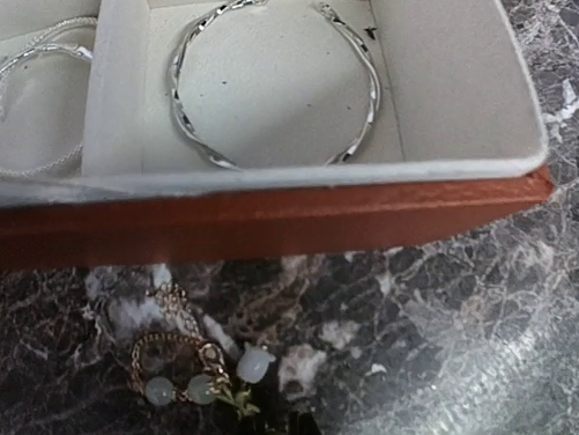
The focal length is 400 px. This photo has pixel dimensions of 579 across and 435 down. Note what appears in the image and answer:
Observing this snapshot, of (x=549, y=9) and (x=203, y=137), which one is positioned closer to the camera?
(x=203, y=137)

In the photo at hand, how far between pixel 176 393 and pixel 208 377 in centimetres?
1.1

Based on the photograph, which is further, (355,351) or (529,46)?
(529,46)

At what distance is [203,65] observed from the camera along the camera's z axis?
115 millimetres

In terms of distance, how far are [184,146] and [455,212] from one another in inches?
3.00

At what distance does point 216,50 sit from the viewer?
0.117 m

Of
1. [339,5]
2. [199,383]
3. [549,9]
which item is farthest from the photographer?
[549,9]

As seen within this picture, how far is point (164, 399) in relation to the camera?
0.100 m

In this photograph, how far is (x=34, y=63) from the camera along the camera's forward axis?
0.111 m

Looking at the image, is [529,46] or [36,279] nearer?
[36,279]

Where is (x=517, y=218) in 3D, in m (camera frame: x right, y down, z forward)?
(0.079, 0.000, 0.122)

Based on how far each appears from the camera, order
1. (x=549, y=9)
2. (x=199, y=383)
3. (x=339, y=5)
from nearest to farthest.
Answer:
(x=199, y=383), (x=339, y=5), (x=549, y=9)

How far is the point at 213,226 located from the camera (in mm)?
58

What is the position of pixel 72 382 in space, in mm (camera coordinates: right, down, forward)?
(-64, 49, 98)

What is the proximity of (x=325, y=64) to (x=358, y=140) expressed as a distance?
2.8 centimetres

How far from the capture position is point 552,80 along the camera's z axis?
5.43 inches

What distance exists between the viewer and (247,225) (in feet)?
0.194

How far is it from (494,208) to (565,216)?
0.091 m

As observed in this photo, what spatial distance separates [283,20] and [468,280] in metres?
0.103

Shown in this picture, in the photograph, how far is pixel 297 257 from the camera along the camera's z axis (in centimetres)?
11.2

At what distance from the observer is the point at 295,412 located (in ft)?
0.338

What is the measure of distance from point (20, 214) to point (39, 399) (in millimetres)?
80

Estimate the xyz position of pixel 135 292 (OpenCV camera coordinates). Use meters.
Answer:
(-0.044, 0.021, 0.106)
